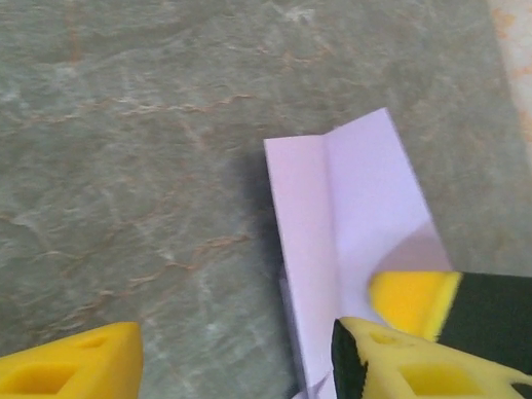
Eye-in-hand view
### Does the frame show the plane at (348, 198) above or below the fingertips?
The plane at (348, 198) appears above the fingertips in the frame.

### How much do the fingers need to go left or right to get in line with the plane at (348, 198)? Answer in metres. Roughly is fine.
Just about 0.05 m to the right.

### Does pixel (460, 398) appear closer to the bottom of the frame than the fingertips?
Yes.

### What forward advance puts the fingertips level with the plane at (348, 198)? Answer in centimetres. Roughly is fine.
10 cm from the fingertips.

